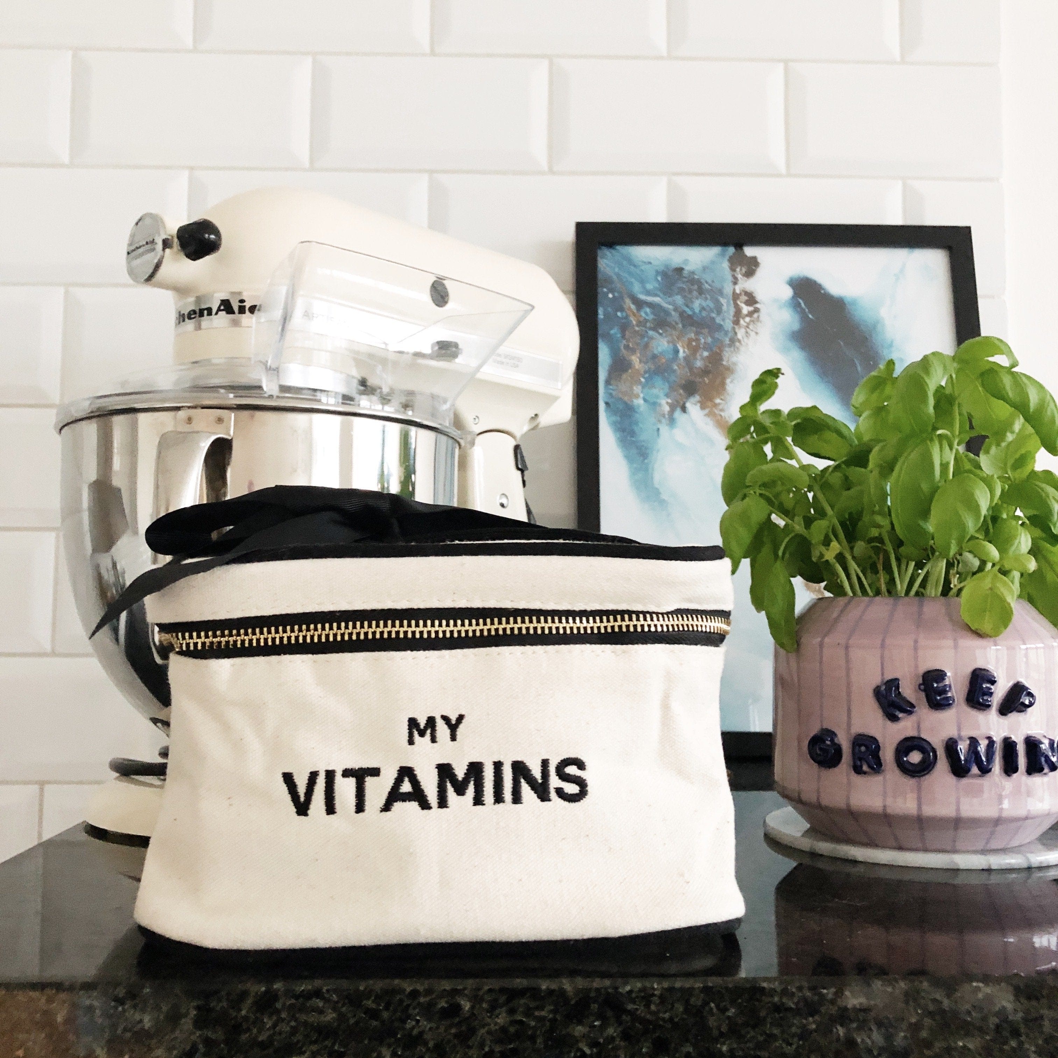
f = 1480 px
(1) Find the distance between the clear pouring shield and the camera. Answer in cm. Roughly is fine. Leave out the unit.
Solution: 80
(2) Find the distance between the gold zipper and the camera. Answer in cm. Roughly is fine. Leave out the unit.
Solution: 58
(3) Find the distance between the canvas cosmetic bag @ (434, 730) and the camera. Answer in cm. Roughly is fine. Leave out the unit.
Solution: 57
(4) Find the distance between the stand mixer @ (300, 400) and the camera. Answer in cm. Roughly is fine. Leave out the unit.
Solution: 72
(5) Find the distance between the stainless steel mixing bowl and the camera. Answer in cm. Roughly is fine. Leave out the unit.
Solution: 72
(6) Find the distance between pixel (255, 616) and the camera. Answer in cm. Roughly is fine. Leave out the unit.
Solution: 58
